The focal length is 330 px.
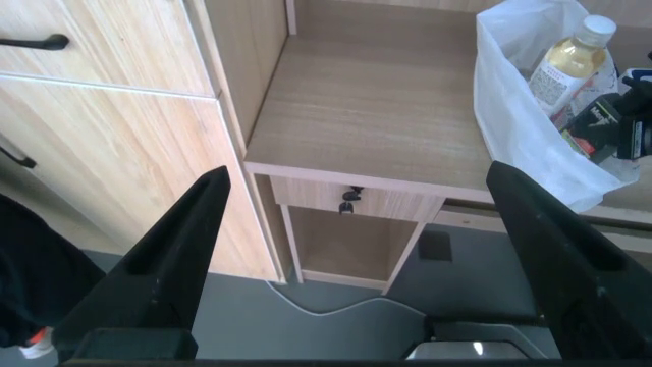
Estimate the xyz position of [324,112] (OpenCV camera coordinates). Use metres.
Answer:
(0.006, -0.128, 0.552)

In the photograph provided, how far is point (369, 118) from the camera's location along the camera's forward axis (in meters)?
0.55

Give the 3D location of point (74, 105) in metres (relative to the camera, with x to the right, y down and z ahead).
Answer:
(-0.331, -0.118, 0.461)

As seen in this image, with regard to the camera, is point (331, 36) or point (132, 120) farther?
point (331, 36)

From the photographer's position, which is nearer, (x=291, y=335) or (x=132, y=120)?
(x=132, y=120)

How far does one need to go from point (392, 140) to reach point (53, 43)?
43.2 centimetres

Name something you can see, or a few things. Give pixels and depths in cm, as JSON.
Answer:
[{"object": "bottle", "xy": [571, 66], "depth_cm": 42.6}, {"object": "bag", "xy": [520, 127], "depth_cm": 41.6}]

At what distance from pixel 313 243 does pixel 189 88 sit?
2.319 ft

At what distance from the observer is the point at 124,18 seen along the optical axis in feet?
1.11

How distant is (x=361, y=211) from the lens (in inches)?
23.60

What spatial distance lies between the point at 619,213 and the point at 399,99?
0.35 m

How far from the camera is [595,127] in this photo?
419 mm

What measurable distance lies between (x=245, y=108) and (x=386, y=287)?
72.6 cm

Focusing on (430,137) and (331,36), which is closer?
(430,137)

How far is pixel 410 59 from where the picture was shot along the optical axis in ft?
2.07

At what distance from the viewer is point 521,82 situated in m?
0.43

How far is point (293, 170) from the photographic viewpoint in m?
0.50

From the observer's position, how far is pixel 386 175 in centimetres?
48.5
